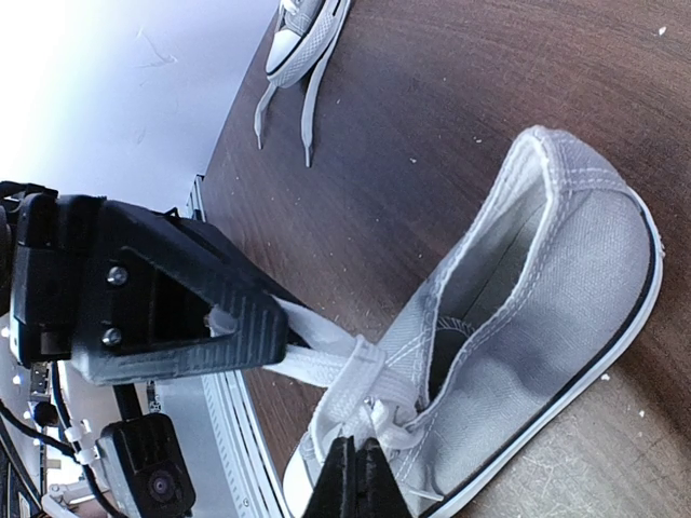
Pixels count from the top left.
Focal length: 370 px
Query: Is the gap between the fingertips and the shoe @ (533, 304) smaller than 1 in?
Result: Nope
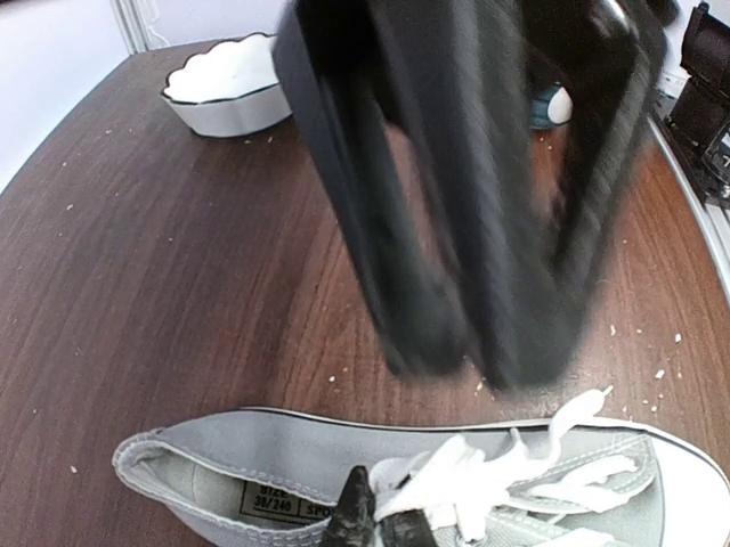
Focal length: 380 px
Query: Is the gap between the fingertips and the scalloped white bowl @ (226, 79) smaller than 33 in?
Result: Yep
